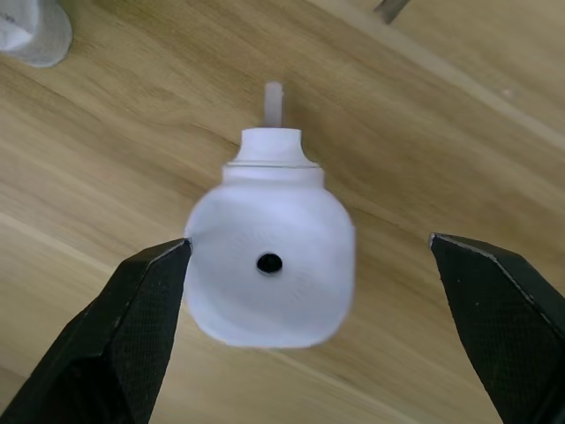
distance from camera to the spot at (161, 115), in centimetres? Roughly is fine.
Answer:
Maybe 14 cm.
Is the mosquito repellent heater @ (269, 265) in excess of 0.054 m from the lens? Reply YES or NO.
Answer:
YES.
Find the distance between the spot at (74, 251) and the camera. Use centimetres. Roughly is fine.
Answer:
Roughly 15 cm from the viewpoint.
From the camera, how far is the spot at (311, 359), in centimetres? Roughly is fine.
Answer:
Maybe 16 cm.
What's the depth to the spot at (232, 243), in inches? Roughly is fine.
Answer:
The depth is 4 in.
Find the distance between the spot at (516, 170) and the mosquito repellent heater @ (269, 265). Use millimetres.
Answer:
roughly 119 mm
